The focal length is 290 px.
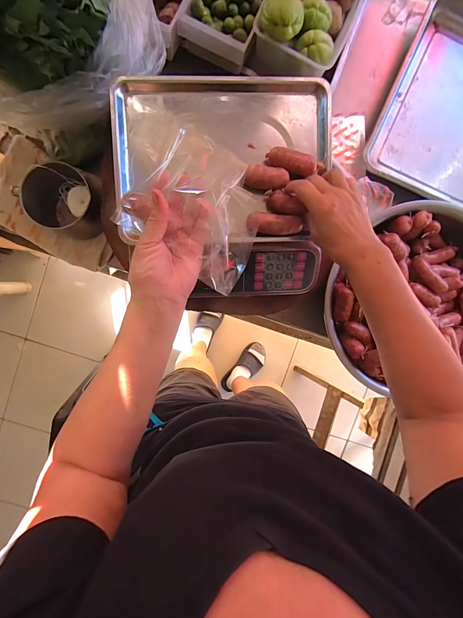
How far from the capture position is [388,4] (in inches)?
23.87

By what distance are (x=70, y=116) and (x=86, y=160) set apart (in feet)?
0.44

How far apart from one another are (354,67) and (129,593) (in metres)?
0.89

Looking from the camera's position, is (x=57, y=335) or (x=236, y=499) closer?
(x=236, y=499)

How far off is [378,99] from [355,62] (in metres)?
0.09

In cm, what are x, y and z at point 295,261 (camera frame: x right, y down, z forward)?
(11.1, -8.2, 49.5)

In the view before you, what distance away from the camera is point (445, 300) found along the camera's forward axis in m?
0.60

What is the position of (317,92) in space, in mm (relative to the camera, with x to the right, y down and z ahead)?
(129, -324, 427)

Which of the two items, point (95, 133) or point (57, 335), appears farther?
point (57, 335)

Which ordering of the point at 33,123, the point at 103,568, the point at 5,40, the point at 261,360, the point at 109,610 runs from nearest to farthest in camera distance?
the point at 109,610 → the point at 103,568 → the point at 5,40 → the point at 33,123 → the point at 261,360

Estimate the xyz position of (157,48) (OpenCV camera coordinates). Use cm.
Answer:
(-12.2, -42.9, 47.0)

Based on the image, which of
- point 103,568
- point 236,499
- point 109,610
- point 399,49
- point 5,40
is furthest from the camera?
point 399,49

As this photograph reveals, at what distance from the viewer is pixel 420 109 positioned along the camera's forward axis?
62.5 cm

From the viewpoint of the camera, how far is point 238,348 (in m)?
1.30

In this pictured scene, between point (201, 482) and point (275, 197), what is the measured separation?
0.37m

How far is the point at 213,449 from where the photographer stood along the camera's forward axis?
280 mm

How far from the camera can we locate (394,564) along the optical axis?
0.18 meters

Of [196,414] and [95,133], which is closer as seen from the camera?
[196,414]

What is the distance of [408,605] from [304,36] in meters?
0.72

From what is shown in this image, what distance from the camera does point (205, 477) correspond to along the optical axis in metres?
0.24

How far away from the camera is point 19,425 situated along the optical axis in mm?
1309

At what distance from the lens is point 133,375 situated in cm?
31.0

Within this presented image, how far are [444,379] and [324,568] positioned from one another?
24.3 centimetres
